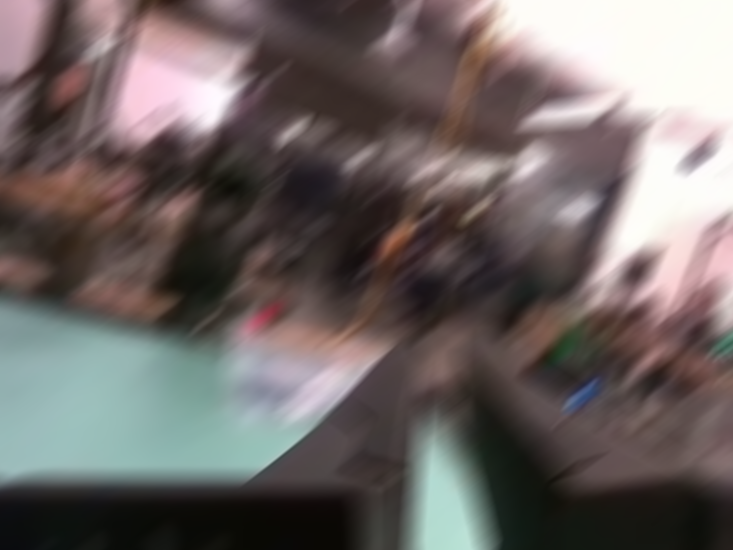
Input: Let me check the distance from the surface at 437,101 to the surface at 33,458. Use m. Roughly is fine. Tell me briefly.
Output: Roughly 4.4 m.
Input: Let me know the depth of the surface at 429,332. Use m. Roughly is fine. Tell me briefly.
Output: About 4.8 m.
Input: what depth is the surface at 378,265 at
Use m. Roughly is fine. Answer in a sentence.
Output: It's 4.6 m away.
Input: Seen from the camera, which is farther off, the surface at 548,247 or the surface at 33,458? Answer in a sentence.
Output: The surface at 548,247 is more distant.
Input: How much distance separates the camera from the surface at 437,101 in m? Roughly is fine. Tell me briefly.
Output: 4.4 m or so.
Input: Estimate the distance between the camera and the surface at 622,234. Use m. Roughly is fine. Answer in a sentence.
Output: Its depth is about 4.6 m.
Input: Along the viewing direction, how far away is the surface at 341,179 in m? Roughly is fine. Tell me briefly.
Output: 4.4 m from the camera.
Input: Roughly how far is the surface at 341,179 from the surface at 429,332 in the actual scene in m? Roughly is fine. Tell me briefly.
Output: Roughly 1.6 m in a straight line.
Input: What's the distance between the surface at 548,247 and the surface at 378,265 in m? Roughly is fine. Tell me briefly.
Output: Estimated: 1.6 m.
